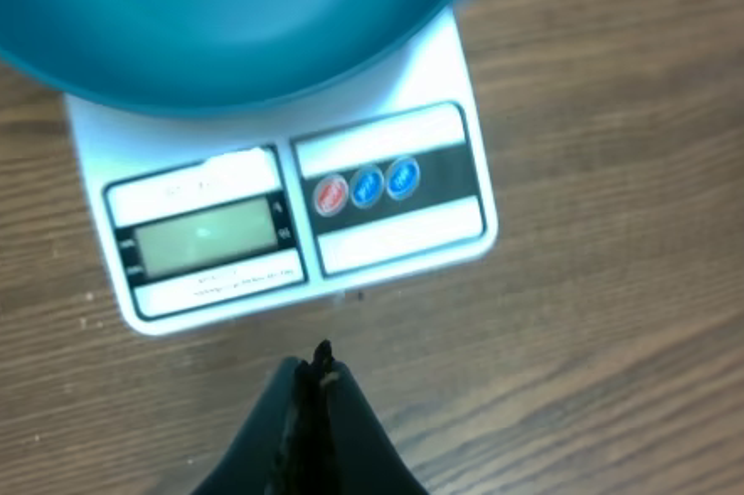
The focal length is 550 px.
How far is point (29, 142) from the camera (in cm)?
22.6
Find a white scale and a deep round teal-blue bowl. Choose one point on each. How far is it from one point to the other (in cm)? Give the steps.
White scale: pixel (290, 202), depth ≈ 21.1 cm
Deep round teal-blue bowl: pixel (177, 0), depth ≈ 19.9 cm
Offset across the image ≈ 8.4 cm
Depth offset = 21.1 - 19.9 = 1.2 cm
Straight-line distance = √(offset across the image² + depth offset²) = √(8.4² + 1.2²) = 8.5 cm
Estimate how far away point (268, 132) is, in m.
0.209
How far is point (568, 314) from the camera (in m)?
0.234
